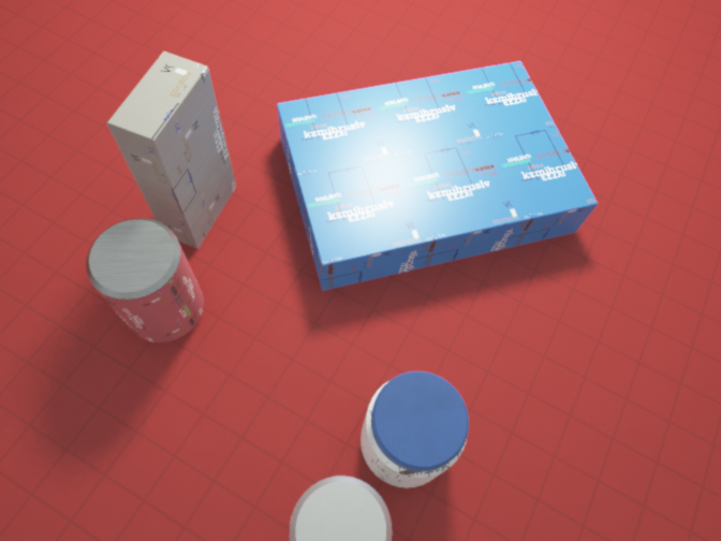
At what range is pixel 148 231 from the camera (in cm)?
46.4

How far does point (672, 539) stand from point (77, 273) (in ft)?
1.950

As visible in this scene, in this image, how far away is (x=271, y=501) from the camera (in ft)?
1.576

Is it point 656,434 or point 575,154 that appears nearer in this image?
point 656,434

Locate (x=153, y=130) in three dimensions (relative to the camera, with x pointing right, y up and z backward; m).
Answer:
(-0.157, 0.107, -0.432)

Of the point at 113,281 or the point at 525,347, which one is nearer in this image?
the point at 113,281

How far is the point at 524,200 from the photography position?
563mm

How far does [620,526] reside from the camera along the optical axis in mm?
488

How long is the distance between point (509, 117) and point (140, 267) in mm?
403

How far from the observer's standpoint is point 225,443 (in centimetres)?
49.9

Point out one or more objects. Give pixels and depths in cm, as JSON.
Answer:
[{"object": "can", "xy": [146, 279], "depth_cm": 44.5}, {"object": "jar", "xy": [414, 428], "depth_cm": 41.7}, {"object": "box", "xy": [428, 172], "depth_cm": 57.1}]

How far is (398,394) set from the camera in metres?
0.428

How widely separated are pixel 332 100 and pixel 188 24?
10.21 inches

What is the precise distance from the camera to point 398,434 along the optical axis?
0.415 metres

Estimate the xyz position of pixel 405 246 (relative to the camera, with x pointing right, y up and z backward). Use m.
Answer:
(0.041, 0.022, -0.532)

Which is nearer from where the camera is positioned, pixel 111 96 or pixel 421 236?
pixel 421 236

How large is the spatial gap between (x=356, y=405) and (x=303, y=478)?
78 mm

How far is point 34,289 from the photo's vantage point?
0.553 m
